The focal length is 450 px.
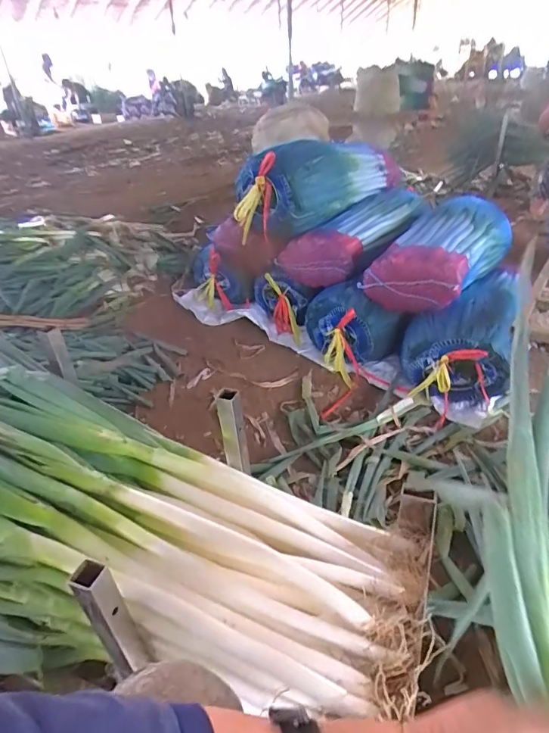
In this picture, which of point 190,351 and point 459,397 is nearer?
point 459,397

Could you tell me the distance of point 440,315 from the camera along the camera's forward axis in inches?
48.81

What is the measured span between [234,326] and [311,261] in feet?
1.312

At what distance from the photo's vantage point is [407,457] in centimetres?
108.4

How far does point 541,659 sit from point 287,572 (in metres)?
0.275

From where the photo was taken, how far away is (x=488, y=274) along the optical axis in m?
1.449

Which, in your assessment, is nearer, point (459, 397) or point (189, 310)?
point (459, 397)

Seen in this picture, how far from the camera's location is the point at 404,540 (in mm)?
575

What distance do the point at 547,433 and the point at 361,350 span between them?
93.7 centimetres

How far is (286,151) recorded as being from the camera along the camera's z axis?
1.333m

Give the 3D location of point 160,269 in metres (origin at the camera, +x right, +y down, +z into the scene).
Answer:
(-0.517, -0.438, 2.029)

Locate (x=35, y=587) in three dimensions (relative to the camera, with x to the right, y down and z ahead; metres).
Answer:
(-0.272, 0.251, 0.508)

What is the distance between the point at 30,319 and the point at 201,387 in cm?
75.5

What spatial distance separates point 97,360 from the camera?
52.57 inches

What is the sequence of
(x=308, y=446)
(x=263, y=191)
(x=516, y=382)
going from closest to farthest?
(x=516, y=382), (x=308, y=446), (x=263, y=191)

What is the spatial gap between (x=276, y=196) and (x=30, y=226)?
110.0 centimetres

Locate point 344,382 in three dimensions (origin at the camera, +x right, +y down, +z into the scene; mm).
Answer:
(216, 50, 1376)

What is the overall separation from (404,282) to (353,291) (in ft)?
0.580

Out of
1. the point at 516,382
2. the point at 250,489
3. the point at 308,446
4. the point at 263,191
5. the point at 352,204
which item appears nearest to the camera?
the point at 516,382

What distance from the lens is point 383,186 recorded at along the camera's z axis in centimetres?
172.0

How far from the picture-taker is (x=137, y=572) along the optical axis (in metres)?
0.483

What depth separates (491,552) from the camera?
33.5cm

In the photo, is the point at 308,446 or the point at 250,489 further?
the point at 308,446
